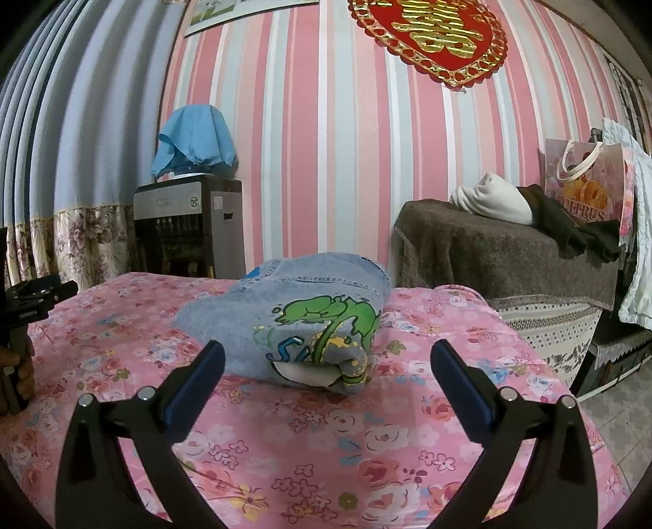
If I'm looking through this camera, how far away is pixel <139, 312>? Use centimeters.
39.0
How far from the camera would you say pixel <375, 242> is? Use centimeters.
98.8
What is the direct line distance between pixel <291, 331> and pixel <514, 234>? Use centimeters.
54.5
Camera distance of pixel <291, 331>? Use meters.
0.228
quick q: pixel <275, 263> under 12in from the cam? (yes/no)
no
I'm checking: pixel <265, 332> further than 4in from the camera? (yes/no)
yes
